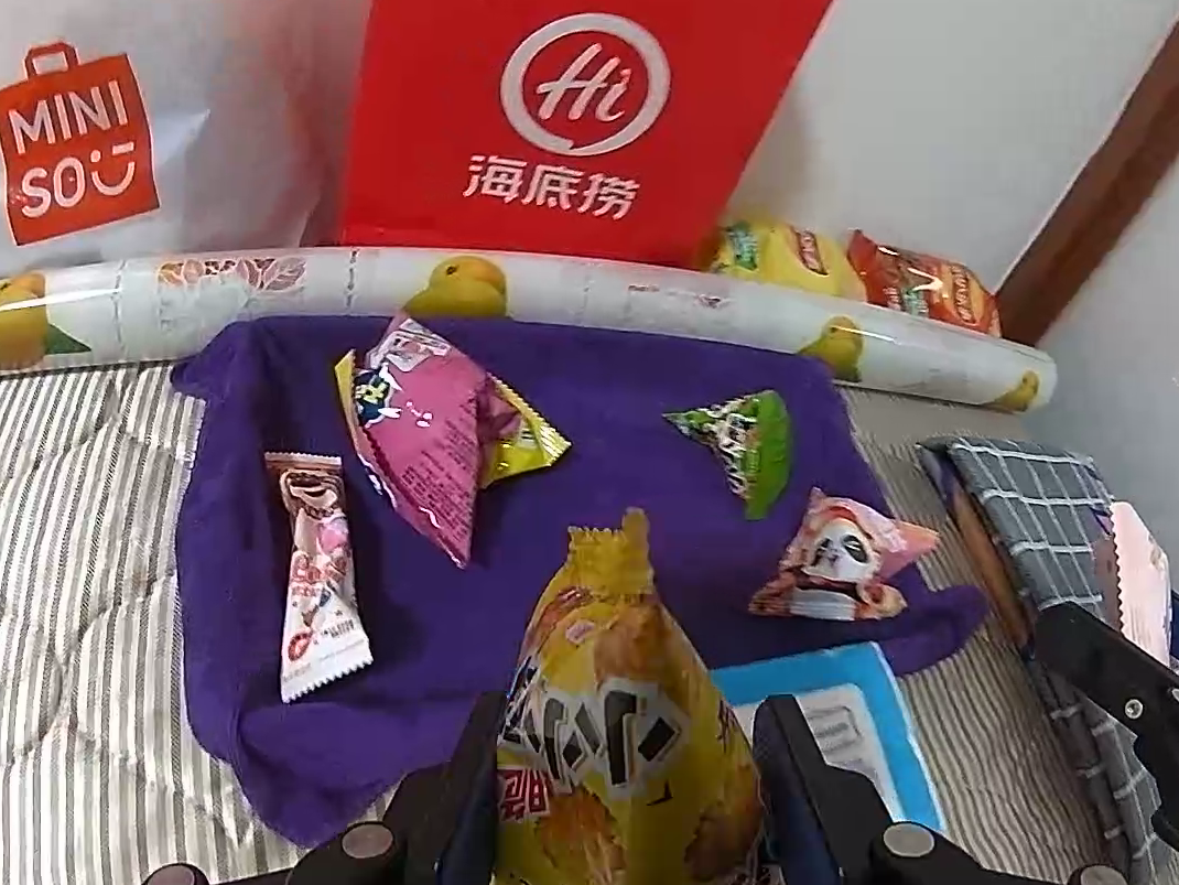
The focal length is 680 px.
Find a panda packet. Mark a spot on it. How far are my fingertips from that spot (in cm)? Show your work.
Where the fingertips would meet: at (632, 715), depth ≈ 13.1 cm
Panda packet: at (841, 563), depth ≈ 30.2 cm
Forward = object depth − fingertip depth = 30.2 − 13.1 = 17.1 cm
Right of the fingertips ≈ 9.6 cm
Down from the fingertips ≈ -2.3 cm
Distance = √(forward² + right² + down²) = √(17.1² + 9.6² + (-2.3)²) = 19.7 cm
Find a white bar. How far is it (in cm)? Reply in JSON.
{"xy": [317, 591], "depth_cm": 22.6}
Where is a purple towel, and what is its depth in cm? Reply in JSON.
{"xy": [428, 635], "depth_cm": 26.3}
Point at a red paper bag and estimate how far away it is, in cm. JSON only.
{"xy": [582, 62], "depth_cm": 27.3}
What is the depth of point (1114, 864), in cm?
30.5
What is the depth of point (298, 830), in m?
0.197
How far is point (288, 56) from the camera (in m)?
0.241
